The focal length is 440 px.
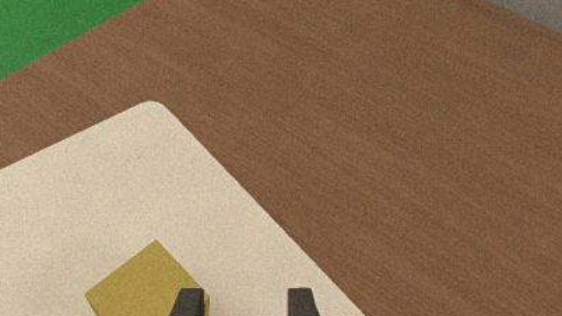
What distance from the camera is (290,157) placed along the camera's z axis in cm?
33.3

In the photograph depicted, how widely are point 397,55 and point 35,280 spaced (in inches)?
14.01

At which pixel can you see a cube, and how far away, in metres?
(140, 297), 0.212 metres

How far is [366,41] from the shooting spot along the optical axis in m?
0.435

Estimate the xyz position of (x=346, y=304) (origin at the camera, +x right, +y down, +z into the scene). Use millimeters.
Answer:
(40, 90, 270)

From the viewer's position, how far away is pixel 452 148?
0.364m

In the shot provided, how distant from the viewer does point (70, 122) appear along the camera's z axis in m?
0.321

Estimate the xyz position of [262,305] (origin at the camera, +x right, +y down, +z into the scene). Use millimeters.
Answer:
(-11, 88, 262)

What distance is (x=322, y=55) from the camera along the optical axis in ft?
1.351

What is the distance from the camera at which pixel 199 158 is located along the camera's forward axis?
319 millimetres

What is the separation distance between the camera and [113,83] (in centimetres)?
35.1

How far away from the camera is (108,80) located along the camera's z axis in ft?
1.155
